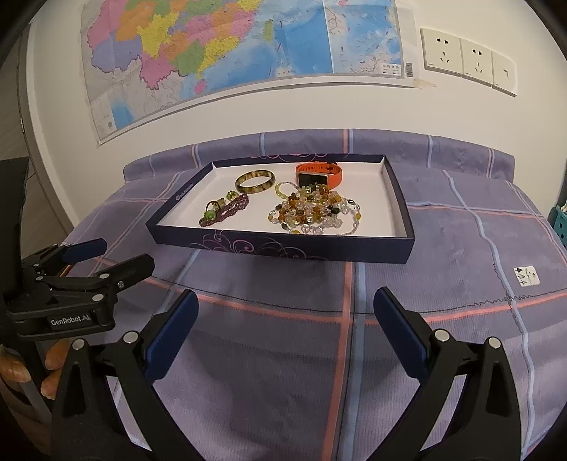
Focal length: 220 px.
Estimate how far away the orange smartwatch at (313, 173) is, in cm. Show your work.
True size ≈ 6.2 cm
Edges: (296, 173), (341, 175)
Apparent size = sqrt((341 - 296)^2 + (175 - 173)^2) = 45 px
Distance = focal length * true size / apparent size = 220 * 6.2 / 45 = 30.3 cm
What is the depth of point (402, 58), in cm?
25.9
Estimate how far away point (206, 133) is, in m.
0.45
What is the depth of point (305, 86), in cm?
34.6
